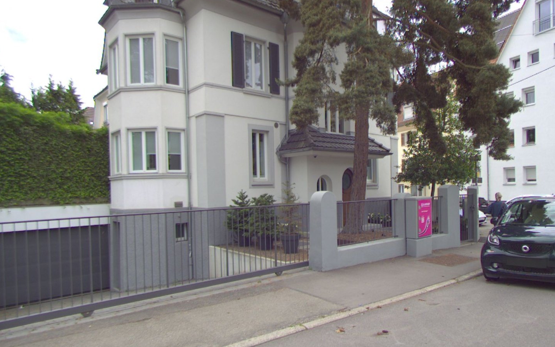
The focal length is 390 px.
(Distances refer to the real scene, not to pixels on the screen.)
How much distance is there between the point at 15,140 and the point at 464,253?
47.1ft

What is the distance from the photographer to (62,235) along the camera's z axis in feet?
46.3

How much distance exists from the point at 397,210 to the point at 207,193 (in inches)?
242

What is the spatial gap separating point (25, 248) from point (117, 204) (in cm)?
324

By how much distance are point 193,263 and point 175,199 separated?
218cm

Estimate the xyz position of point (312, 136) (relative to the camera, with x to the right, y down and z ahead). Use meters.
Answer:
(1.21, -1.21, 13.40)

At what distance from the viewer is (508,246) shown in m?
6.58

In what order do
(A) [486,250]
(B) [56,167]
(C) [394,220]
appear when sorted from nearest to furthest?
(A) [486,250] < (C) [394,220] < (B) [56,167]

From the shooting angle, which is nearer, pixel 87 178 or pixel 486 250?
pixel 486 250

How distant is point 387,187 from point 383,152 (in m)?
3.55

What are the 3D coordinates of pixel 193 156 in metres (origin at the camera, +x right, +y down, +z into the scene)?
(-2.84, -0.56, 13.46)

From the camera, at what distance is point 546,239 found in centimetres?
620

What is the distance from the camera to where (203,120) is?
504 inches

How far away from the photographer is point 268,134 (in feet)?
47.4

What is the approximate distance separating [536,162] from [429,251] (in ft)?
76.8

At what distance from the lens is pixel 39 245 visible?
13652 millimetres

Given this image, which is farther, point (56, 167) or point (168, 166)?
point (56, 167)

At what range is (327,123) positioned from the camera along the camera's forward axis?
15.1m

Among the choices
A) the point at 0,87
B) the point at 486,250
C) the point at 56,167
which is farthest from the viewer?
the point at 0,87

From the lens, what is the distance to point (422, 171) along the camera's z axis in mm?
15018

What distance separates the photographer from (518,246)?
6492 mm

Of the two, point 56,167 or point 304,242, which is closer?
point 304,242

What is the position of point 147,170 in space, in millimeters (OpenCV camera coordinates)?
(-4371, -108, 13259)
